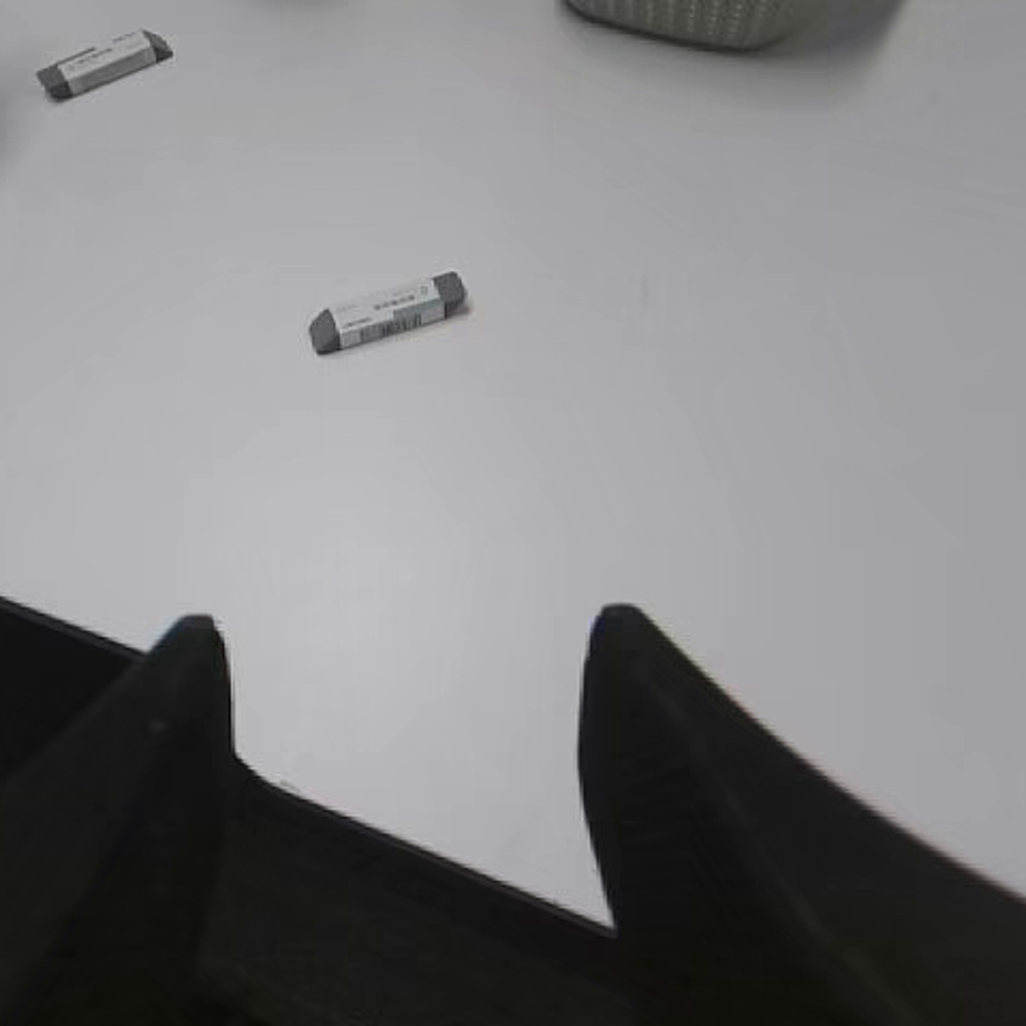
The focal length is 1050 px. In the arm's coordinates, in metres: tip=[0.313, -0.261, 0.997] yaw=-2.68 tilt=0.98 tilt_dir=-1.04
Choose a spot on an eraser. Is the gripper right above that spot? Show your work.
Eraser: at (428, 300)
Where the gripper would land: (478, 948)
Error right in the picture ≈ -0.008 m
Error up in the picture ≈ 0.235 m
Picture right, in the arm's axes = (cos(yaw), sin(yaw)) = (cos(-2.68), sin(-2.68)) = (-0.895, -0.445)
Picture up, in the arm's axes = (-sin(yaw), cos(yaw)) = (0.445, -0.895)
Move = error right * picture right + error up * picture up = -0.008 * (-0.895, -0.445) + 0.235 * (0.445, -0.895) = (0.112, -0.207) m
Goal = tip + move = (0.313, -0.261) + (0.112, -0.207) = (0.425, -0.468) m
Length of the move = sqrt(0.112^2 + (-0.207)^2) = 0.235 m
Lined up (within 0.02 m)? 0.235 >= 0.02, so no
